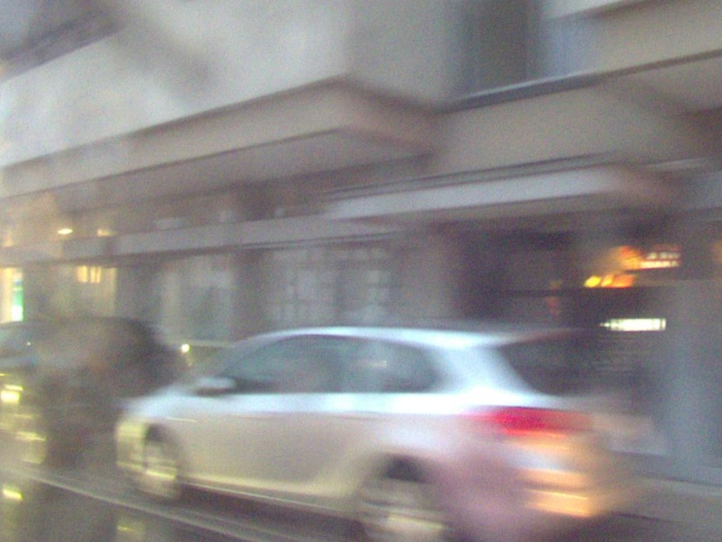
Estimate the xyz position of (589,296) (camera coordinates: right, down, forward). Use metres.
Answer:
(2.39, 0.26, 8.59)

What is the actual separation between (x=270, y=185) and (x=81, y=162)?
2.66 meters

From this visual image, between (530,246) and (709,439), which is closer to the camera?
(709,439)

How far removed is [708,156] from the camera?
707cm

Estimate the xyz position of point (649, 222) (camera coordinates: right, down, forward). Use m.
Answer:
(2.79, -0.45, 8.00)

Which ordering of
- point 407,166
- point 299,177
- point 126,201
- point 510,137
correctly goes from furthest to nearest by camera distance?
point 126,201 > point 299,177 > point 407,166 > point 510,137

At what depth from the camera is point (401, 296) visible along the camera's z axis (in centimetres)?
914

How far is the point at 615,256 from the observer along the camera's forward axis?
8378 mm

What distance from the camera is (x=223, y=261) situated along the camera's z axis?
12.3 meters

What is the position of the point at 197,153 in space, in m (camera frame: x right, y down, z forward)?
(-1.87, -1.31, 9.45)

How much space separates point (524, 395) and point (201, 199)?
29.1 feet

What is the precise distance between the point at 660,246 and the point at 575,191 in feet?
7.31

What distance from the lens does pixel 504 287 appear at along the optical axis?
9.31 metres

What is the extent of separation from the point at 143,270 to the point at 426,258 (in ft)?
20.0

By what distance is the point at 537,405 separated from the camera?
4665 millimetres

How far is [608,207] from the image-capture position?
24.7 feet

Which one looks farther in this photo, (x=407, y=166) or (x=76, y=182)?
(x=76, y=182)

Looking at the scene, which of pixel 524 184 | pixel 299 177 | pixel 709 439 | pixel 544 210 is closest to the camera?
pixel 524 184

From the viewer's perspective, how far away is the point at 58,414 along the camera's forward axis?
27.1 ft

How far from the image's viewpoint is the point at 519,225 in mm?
8332

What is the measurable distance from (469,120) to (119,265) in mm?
7140

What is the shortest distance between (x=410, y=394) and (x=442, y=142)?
4.48 m

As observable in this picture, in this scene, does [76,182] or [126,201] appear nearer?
[76,182]
